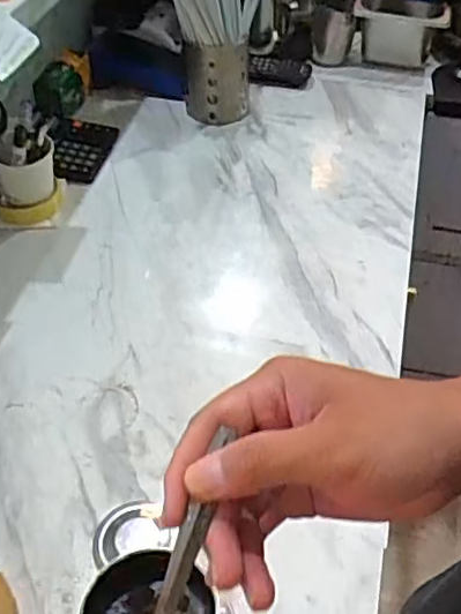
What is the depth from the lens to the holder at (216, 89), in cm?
105.9
